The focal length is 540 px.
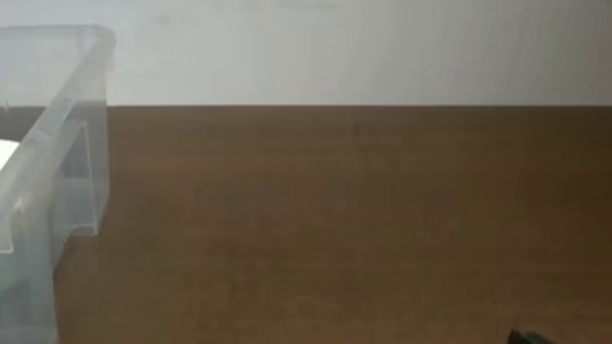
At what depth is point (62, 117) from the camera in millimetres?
265

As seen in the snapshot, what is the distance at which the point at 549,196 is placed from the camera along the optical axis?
483mm

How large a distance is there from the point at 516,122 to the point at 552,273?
0.254m

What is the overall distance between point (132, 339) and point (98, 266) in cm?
7.5

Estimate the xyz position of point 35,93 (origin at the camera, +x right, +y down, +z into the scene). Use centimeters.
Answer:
(-21.7, -6.3, 40.4)

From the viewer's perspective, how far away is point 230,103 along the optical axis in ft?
2.025

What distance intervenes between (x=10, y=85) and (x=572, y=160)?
0.502 metres

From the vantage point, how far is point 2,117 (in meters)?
0.409

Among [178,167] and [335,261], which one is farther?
[178,167]

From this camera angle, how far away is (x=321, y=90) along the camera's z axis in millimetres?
620

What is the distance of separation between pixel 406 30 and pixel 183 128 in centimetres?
25.8

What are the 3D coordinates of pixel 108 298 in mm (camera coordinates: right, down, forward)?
(-128, 83, 337)

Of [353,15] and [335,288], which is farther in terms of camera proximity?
[353,15]

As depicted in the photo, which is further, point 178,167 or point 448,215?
point 178,167

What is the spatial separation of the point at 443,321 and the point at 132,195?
25.8cm

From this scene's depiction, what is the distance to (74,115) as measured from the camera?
0.287 metres

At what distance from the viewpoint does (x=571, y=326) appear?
353 millimetres

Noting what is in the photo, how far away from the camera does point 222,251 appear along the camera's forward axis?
387 millimetres

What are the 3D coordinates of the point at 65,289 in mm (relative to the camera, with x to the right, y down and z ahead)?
(-160, 79, 339)

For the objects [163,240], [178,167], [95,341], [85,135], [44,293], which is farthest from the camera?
[178,167]

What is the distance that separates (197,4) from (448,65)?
0.920ft

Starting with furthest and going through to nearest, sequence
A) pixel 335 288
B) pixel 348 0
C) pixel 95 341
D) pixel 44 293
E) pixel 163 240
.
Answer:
1. pixel 348 0
2. pixel 163 240
3. pixel 335 288
4. pixel 95 341
5. pixel 44 293

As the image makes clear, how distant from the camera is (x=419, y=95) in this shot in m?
0.633
